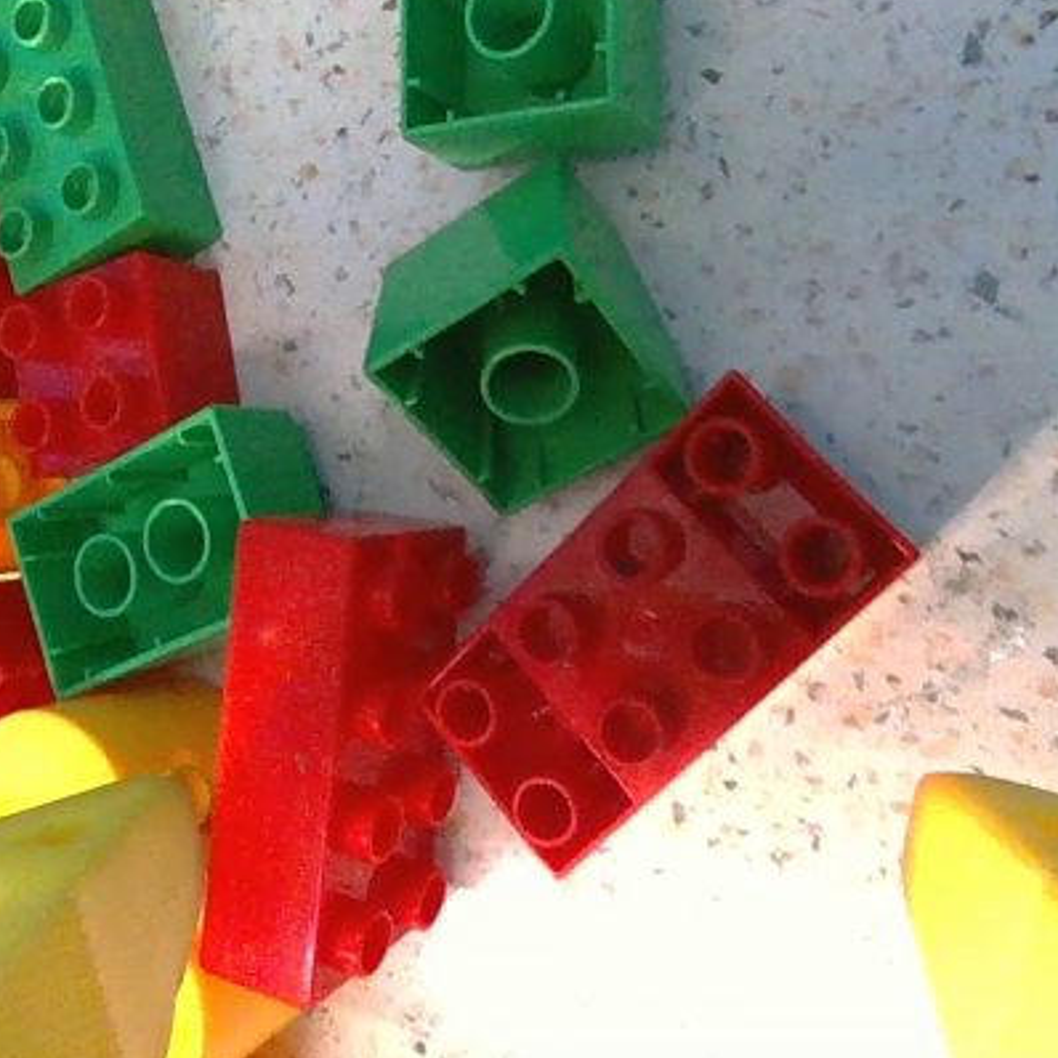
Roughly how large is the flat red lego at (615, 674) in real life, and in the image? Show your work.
Real span: about 6.2 cm
Opposite edges: (493, 797), (827, 462)
Apparent span = sqrt((827 - 493)^2 + (797 - 462)^2) = 473 px
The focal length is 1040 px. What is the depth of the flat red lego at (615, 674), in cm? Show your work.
Depth = focal length * real span / apparent span = 1040 * 6.2 / 473 = 13.6 cm
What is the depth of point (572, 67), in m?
0.145
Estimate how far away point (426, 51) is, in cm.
14.4
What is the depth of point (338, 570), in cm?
13.5
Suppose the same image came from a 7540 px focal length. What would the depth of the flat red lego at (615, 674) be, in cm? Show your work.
Depth = focal length * real span / apparent span = 7540 * 6.2 / 473 = 98.8 cm
